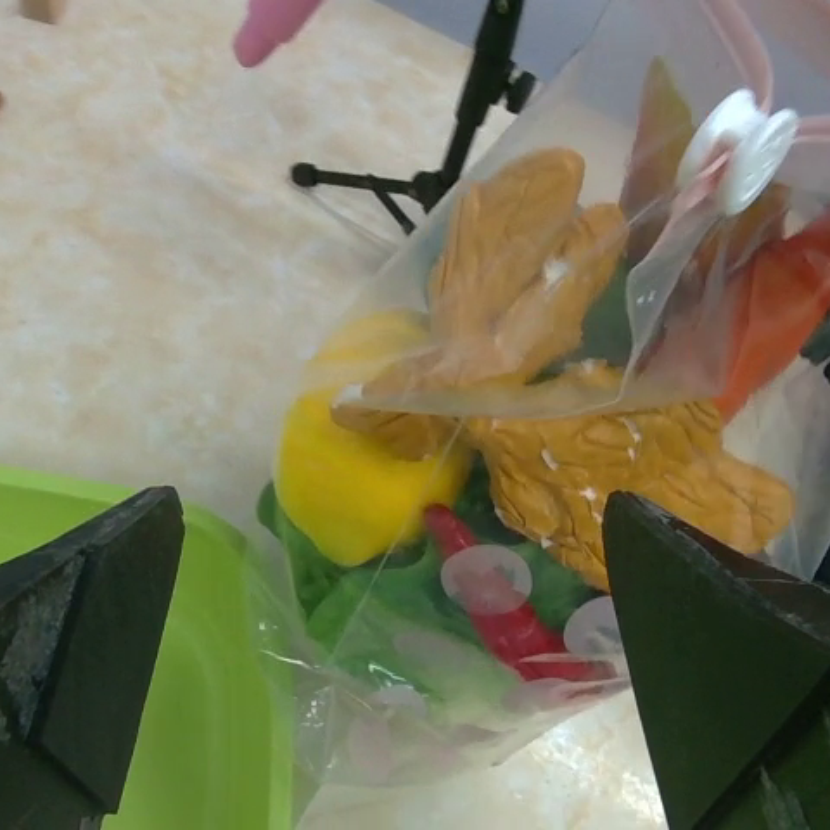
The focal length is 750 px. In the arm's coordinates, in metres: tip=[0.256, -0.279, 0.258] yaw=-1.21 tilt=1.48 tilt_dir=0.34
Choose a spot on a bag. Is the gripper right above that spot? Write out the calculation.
Bag: pixel (559, 367)
Going straight down, the gripper lands at: (315, 707)
Offset right in the picture ≈ 0.049 m
Offset up in the picture ≈ 0.052 m
Picture right, in the arm's axes = (cos(yaw), sin(yaw)) = (cos(-1.21), sin(-1.21)) = (0.353, -0.936)
Picture up, in the arm's axes = (-sin(yaw), cos(yaw)) = (0.936, 0.353)
Move = offset right × picture right + offset up × picture up = 0.049 × (0.353, -0.936) + 0.052 × (0.936, 0.353) = (0.066, -0.028) m
Target = tip + move = (0.256, -0.279) + (0.066, -0.028) = (0.322, -0.307) m
Length of the move = √(0.066² + (-0.028)²) = 0.072 m
Lined up (within 0.02 m)? 0.072 ≥ 0.02, so no
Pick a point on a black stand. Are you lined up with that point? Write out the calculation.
Black stand: pixel (498, 82)
Going straight down, the gripper lands at: (315, 707)
Offset right in the picture ≈ 0.075 m
Offset up in the picture ≈ 0.303 m
Picture right, in the arm's axes = (cos(yaw), sin(yaw)) = (cos(-1.21), sin(-1.21)) = (0.353, -0.936)
Picture up, in the arm's axes = (-sin(yaw), cos(yaw)) = (0.936, 0.353)
Move = offset right × picture right + offset up × picture up = 0.075 × (0.353, -0.936) + 0.303 × (0.936, 0.353) = (0.310, 0.037) m
Target = tip + move = (0.256, -0.279) + (0.310, 0.037) = (0.566, -0.242) m
Length of the move = √(0.310² + 0.037²) = 0.312 m
Lined up (within 0.02 m)? 0.312 ≥ 0.02, so no
